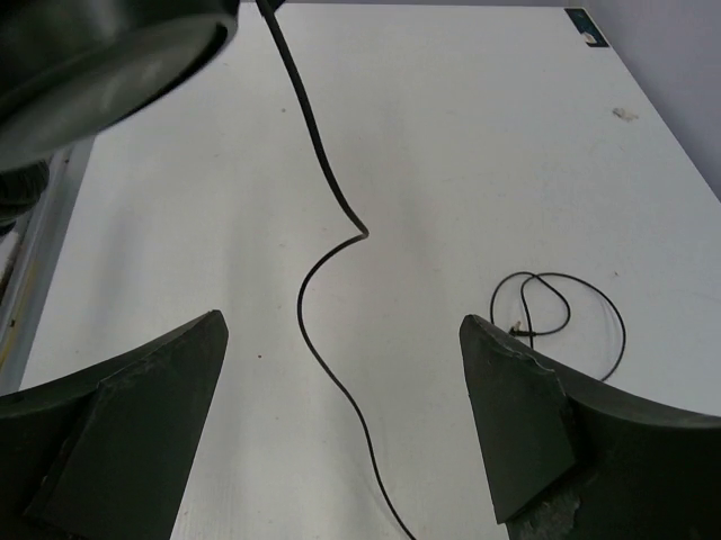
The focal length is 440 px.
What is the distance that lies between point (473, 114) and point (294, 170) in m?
0.242

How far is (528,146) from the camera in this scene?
20.65 inches

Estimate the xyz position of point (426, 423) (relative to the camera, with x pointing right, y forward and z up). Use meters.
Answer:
(0.051, 0.344, -0.115)

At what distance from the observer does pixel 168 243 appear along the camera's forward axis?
417 mm

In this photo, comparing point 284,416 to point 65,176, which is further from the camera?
point 65,176

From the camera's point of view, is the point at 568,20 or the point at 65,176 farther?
the point at 568,20

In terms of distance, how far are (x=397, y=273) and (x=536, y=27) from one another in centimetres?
51.7

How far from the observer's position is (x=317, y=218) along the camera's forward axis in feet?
1.460

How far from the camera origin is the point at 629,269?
437 mm

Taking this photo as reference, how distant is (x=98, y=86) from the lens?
8.5 centimetres

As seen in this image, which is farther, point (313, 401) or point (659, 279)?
point (659, 279)

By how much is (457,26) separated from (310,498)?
664 millimetres

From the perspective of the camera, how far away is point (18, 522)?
0.065 m

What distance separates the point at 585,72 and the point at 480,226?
0.346 meters

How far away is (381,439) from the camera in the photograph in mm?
336

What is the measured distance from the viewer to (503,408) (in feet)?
0.370

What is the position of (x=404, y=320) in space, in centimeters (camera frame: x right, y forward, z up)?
(3.9, 39.1, -3.8)
